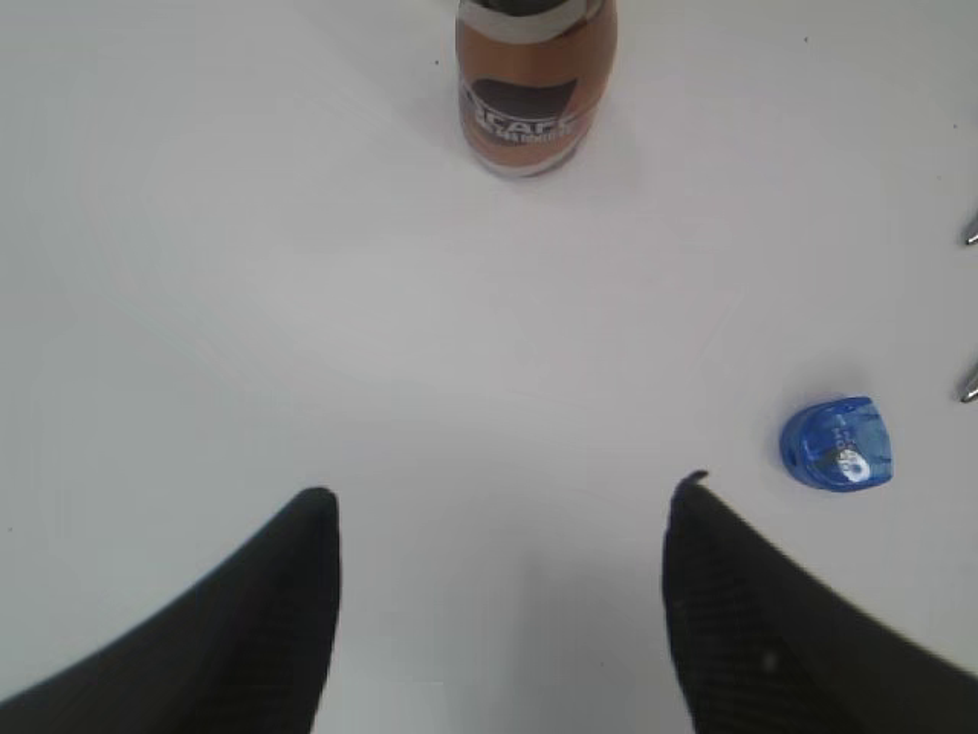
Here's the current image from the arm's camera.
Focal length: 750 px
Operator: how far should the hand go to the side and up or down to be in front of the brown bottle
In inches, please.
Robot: Right: 0.4 inches, up: 2.8 inches.
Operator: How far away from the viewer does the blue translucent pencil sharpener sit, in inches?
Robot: ~12.0 inches.
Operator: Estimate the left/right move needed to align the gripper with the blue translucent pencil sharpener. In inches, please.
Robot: Right: 5.4 inches.
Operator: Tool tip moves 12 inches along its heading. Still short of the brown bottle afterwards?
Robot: No.
